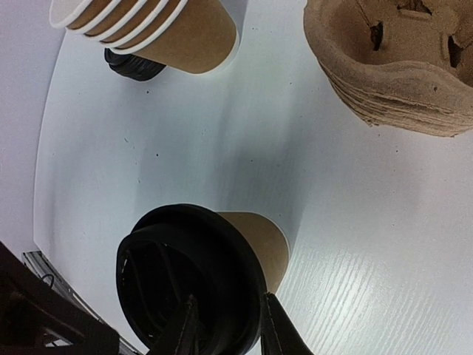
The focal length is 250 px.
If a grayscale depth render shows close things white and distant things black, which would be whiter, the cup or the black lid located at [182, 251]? the black lid
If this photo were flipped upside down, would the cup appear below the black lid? yes
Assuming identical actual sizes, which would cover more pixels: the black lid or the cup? the black lid
